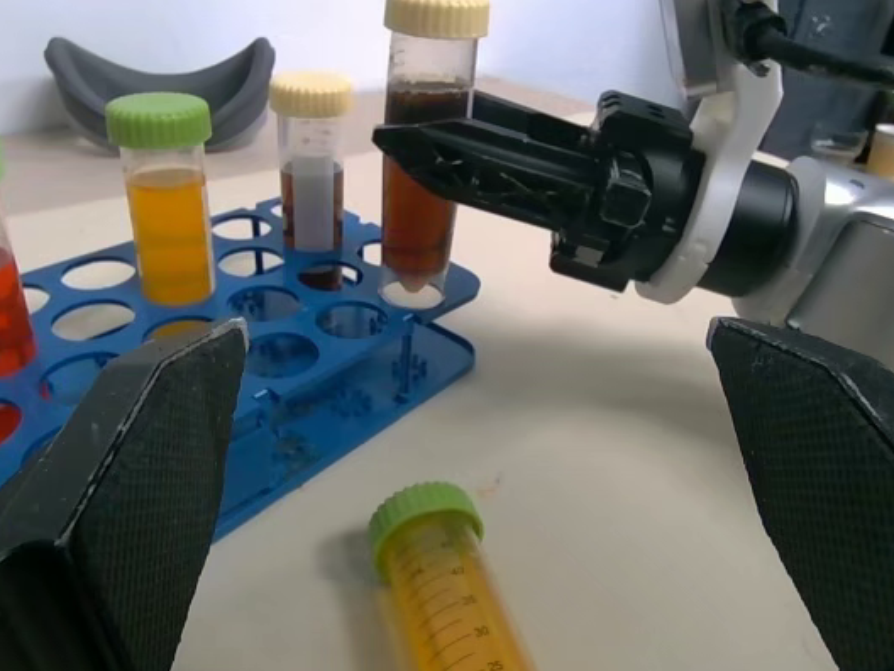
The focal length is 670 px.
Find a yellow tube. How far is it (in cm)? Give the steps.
Pixel: (458, 636)
Edges: (397, 616), (492, 580)
Apparent size = √((492 - 397)² + (616 - 580)²) = 102 px
Real size ≈ 2.8 cm
Depth = focal length × real size / apparent size = 670 × 2.8 / 102 = 18.4 cm
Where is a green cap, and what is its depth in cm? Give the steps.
Pixel: (153, 119)
Edges: (107, 121), (210, 121)
Apparent size = 210 - 107 = 103 px
Real size ≈ 3.4 cm
Depth = focal length × real size / apparent size = 670 × 3.4 / 103 = 22.1 cm
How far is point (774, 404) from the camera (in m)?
0.083
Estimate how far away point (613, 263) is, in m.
0.232
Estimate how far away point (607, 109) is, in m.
0.230
